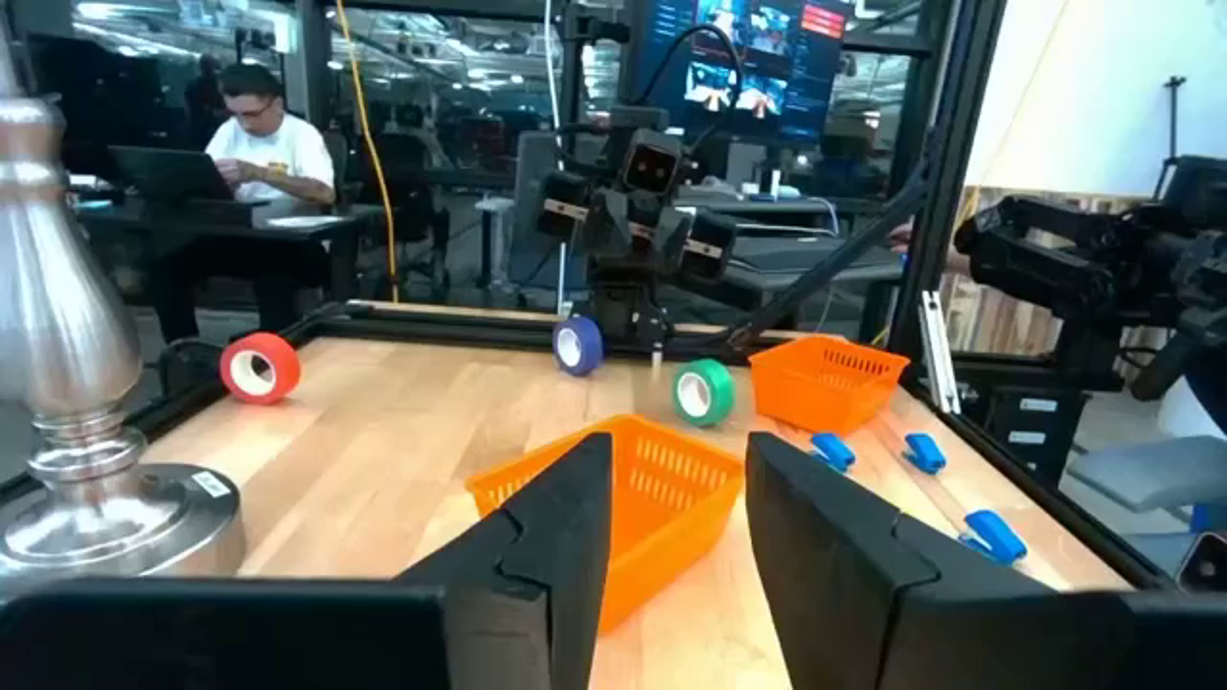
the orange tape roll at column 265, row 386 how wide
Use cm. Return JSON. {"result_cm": 7.0}
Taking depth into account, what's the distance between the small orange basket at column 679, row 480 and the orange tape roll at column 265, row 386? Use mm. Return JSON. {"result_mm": 388}
